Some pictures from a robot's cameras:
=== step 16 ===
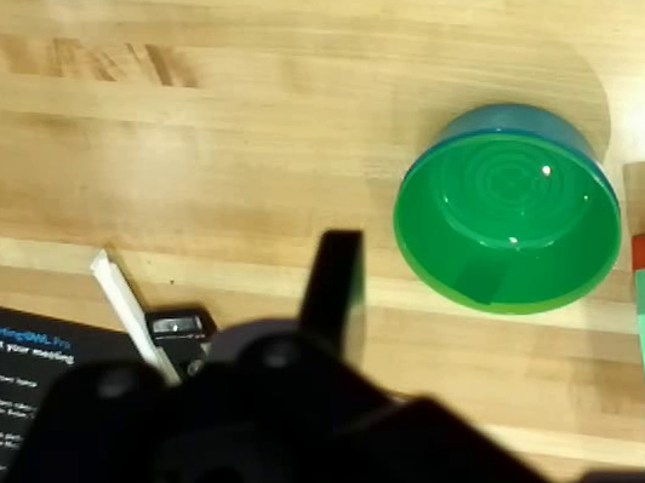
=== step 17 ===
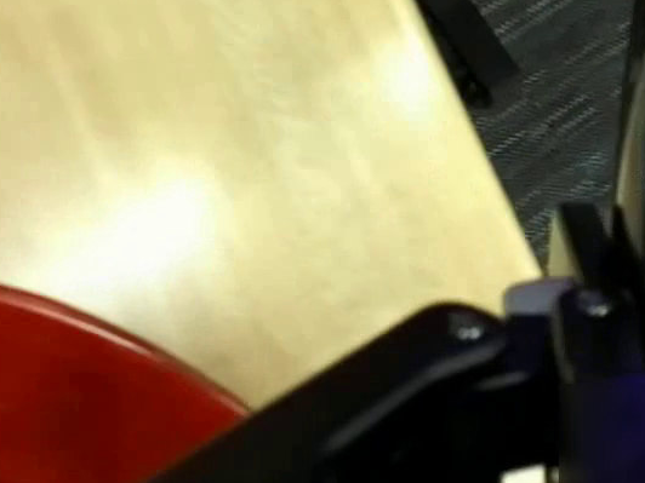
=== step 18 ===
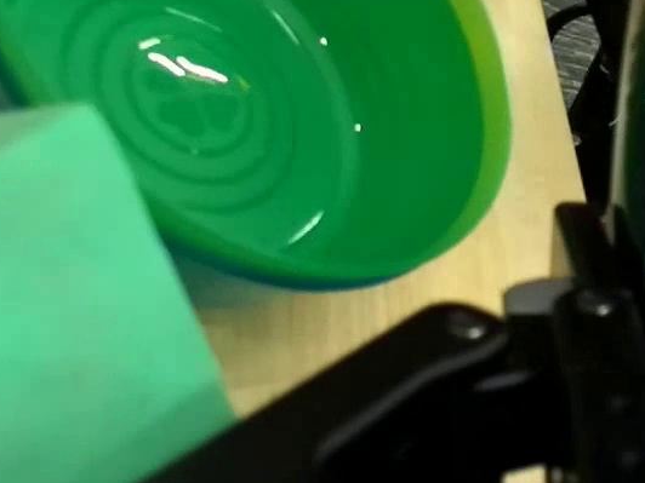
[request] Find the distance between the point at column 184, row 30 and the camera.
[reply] Approximately 22.2 cm.
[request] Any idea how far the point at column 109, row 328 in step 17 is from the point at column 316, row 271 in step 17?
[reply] Roughly 5.4 cm.
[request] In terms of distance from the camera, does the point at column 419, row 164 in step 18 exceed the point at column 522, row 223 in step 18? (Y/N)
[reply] N
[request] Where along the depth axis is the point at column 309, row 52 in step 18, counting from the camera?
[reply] Estimated at 23.6 cm.
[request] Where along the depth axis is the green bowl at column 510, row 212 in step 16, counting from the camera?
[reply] I'd say 50.1 cm.
